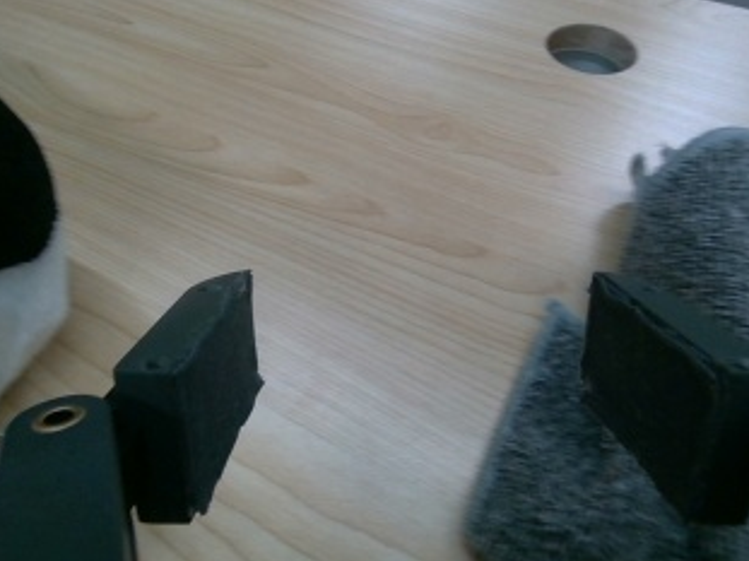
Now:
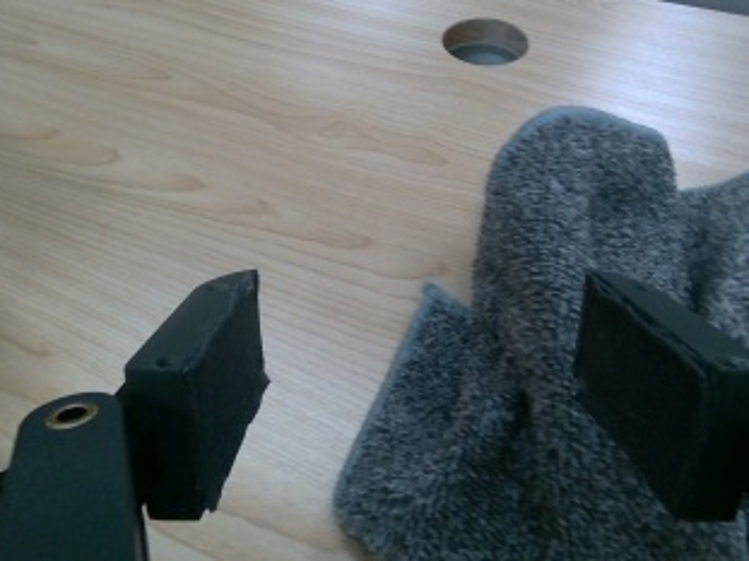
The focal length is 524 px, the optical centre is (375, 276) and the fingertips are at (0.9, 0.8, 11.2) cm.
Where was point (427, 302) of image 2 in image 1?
[553, 320]
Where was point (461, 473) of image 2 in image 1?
[629, 512]
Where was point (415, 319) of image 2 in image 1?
[539, 336]
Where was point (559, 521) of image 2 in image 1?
out of view
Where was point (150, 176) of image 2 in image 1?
[252, 167]
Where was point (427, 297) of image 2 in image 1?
[552, 315]
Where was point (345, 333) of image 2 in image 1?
[463, 346]
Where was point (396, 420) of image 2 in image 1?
[533, 444]
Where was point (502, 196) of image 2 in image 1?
[662, 218]
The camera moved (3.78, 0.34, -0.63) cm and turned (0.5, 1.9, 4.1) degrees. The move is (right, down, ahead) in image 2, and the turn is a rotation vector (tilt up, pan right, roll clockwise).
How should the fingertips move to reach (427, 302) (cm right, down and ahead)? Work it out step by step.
In image 1: (553, 320)
Lens distortion: small
Corrected for the turn = (553, 320) rotated by (-0.5, -1.9, -4.1) degrees = (537, 312)
Parallax in x = 537 - 427 = 110 px
Pixels from centre = 537 - 375 = 162 px
Depth = (focal length * move right - pixels from centre * move ahead) / parallax = (524 * 3.78 - 162 * (-0.63)) / 110 = (1980.72 - (-102.06)) / 110 = 2082.78 / 110 = 18.9 cm
Right of the camera = (x - centre x) * depth / focal length = (427 - 375) * 18.9 / 524 = 1.9 cm
Down from the camera = (y - centre y) * depth / focal length = (302 - 276) * 18.9 / 524 = 0.9 cm
Offset = (right, down, depth) - fingertips = (1.9, 0.9, 18.9) - (0.9, 0.8, 11.2) = (1.0, 0.1, 7.7) cm
Between the fingers? no
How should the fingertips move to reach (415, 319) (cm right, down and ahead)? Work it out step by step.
In image 1: (539, 336)
Lens distortion: small
Corrected for the turn = (539, 336) rotated by (-0.5, -1.9, -4.1) degrees = (524, 329)
Parallax in x = 524 - 415 = 109 px
Pixels from centre = 524 - 375 = 149 px
Depth = (focal length * move right - pixels from centre * move ahead) / parallax = (524 * 3.78 - 149 * (-0.63)) / 109 = (1980.72 - (-93.87)) / 109 = 2074.59 / 109 = 19.0 cm
Right of the camera = (x - centre x) * depth / focal length = (415 - 375) * 19.0 / 524 = 1.5 cm
Down from the camera = (y - centre y) * depth / focal length = (319 - 276) * 19.0 / 524 = 1.6 cm
Offset = (right, down, depth) - fingertips = (1.5, 1.6, 19.0) - (0.9, 0.8, 11.2) = (0.6, 0.8, 7.8) cm
Between the fingers? no
